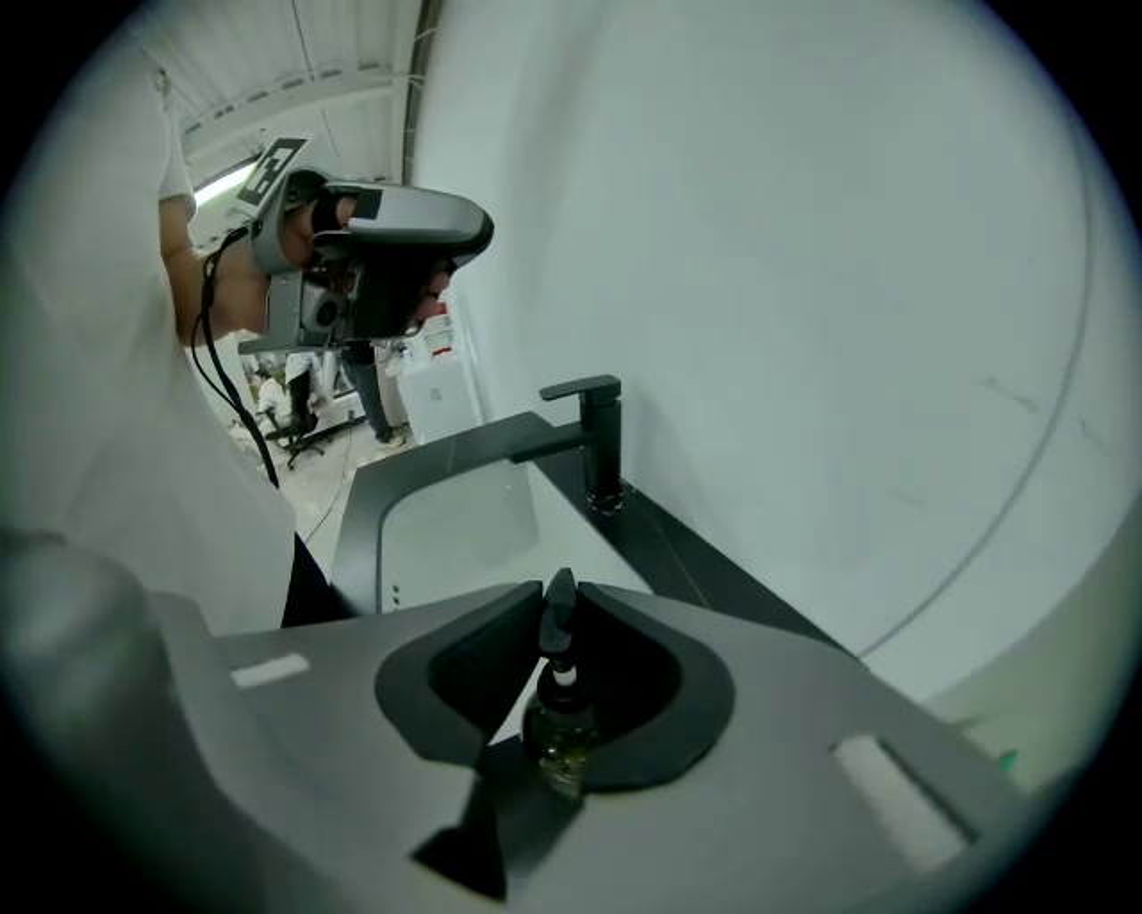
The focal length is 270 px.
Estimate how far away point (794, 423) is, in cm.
18.8
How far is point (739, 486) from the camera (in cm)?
25.7
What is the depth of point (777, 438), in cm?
20.6
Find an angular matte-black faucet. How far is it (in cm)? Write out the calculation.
Location: (596, 432)
Edge pixels: (521, 445), (619, 444)
Apparent span = sqrt((619 - 521)**2 + (445 - 444)**2) = 98 px
True span ~ 12.9 cm
Distance from the camera = focal length * true span / apparent span = 270 * 12.9 / 98 = 35.5 cm
